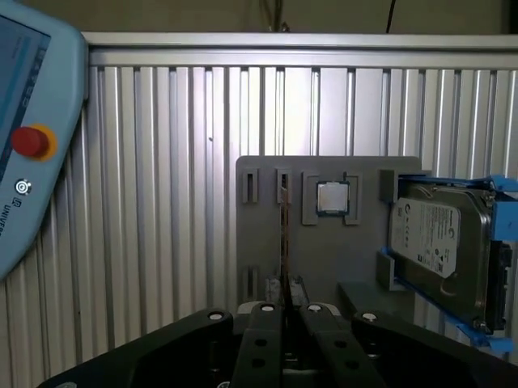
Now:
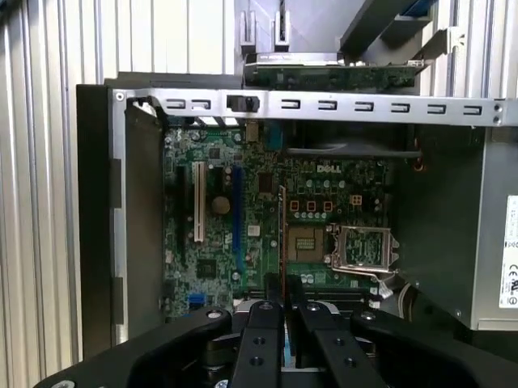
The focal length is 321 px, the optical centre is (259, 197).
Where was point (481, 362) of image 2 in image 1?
on the gripper
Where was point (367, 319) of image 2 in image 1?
on the gripper
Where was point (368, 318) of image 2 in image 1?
on the gripper
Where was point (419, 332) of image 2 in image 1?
on the gripper
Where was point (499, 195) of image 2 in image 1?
out of view
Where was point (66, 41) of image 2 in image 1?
[77, 278]
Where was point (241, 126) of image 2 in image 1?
hidden
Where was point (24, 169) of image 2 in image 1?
out of view
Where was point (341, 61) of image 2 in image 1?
hidden
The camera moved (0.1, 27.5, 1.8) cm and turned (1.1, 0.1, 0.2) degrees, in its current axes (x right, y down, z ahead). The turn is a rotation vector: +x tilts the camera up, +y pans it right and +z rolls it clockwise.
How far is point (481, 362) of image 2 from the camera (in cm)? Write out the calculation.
In image 1: it moves with the camera, so can't triangulate
Estimated depth ~ 7.8 cm
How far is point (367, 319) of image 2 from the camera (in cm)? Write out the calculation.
In image 1: it moves with the camera, so can't triangulate
Estimated depth ~ 10.2 cm
